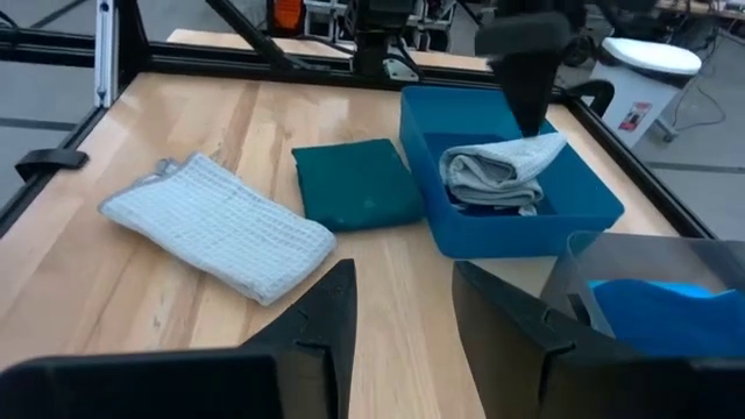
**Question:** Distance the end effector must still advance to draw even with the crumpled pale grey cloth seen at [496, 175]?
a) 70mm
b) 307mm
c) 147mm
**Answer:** b

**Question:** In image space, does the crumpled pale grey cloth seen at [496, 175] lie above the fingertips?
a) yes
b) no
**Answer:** a

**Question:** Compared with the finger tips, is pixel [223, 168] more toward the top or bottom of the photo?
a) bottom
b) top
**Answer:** b

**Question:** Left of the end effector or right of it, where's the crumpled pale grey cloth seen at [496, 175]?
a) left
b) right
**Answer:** b

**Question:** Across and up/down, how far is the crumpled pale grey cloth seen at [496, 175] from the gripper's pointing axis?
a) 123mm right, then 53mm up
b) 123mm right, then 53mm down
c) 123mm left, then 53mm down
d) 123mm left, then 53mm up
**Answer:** b

